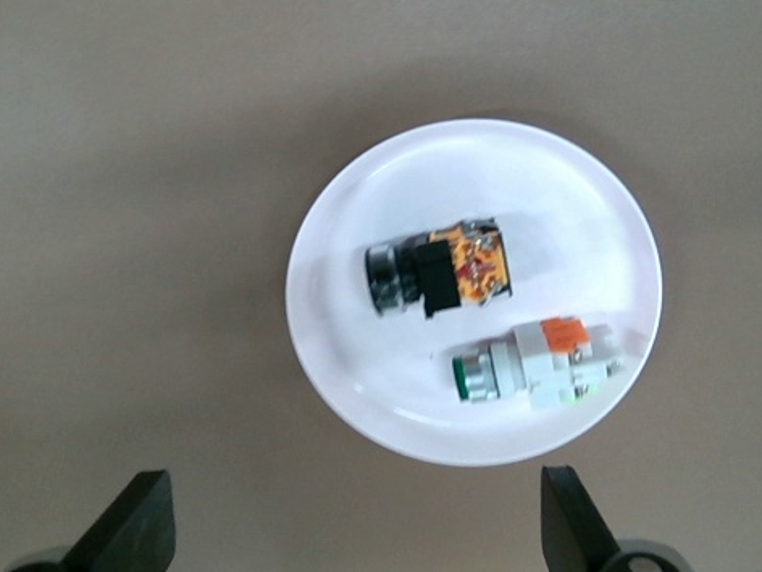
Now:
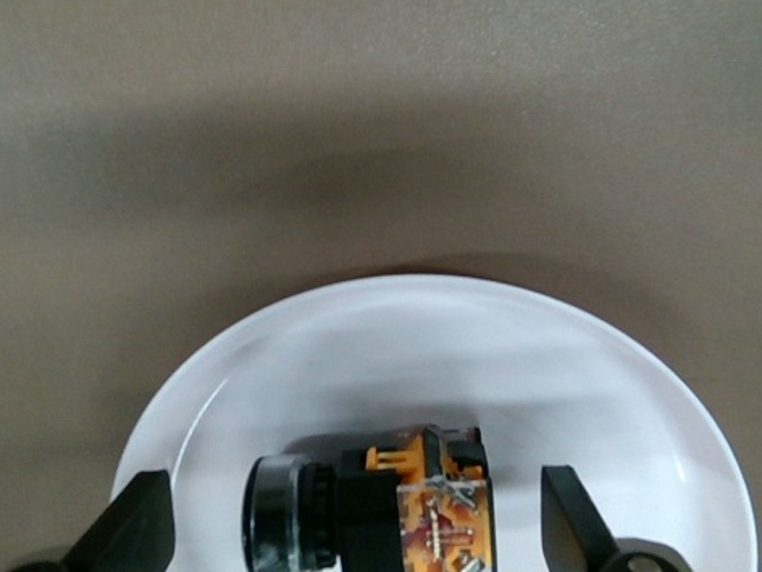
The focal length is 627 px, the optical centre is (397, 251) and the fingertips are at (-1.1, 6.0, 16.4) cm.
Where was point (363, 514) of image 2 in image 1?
[431, 261]
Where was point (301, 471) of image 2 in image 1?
[394, 250]
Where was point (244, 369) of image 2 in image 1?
[349, 203]
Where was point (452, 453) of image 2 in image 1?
[478, 225]
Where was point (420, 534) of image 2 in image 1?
[465, 269]
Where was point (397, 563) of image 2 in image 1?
[454, 288]
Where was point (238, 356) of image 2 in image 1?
[346, 193]
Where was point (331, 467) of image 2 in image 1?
[410, 244]
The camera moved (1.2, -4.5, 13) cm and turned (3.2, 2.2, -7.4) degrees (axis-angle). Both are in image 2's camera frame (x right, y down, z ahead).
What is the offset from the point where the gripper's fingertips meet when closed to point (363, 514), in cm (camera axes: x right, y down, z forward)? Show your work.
Same point in image 1: (431, 261)
Lens distortion: small
With the camera's turn undone = (431, 261) rotated by (-3.2, -2.2, 7.4) degrees = (403, 299)
Shift in y = 299 - 514 = -215 px
Pixels from centre = 299 - 251 = 48 px
Depth = (focal length * move down - pixels from centre * move ahead) / shift = (627 * (-4.5) - 48 * 13) / (-215) = (-2821.5 - 624) / (-215) = -3445.5 / (-215) = 16.0 cm
Right of the camera = (x - centre x) * depth / focal length = (363 - 397) * 16.0 / 627 = -0.9 cm
Down from the camera = (y - centre y) * depth / focal length = (514 - 251) * 16.0 / 627 = 6.7 cm
From the fingertips = (right, down, depth) - fingertips = (-0.9, 6.7, 16.0) - (-1.1, 6.0, 16.4) = (0.2, 0.7, -0.4) cm
Between the fingers? yes
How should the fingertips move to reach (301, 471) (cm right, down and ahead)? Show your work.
Same point in image 1: (394, 250)
Lens distortion: small
With the camera's turn undone = (394, 250) rotated by (-3.2, -2.2, 7.4) degrees = (368, 283)
Shift in y = 283 - 471 = -188 px
Pixels from centre = 283 - 251 = 32 px
Depth = (focal length * move down - pixels from centre * move ahead) / shift = (627 * (-4.5) - 32 * 13) / (-188) = (-2821.5 - 416) / (-188) = -3237.5 / (-188) = 17.2 cm
Right of the camera = (x - centre x) * depth / focal length = (301 - 397) * 17.2 / 627 = -2.6 cm
Down from the camera = (y - centre y) * depth / focal length = (471 - 251) * 17.2 / 627 = 6.0 cm
From the fingertips = (right, down, depth) - fingertips = (-2.6, 6.0, 17.2) - (-1.1, 6.0, 16.4) = (-1.5, 0.0, 0.8) cm
Between the fingers? maybe
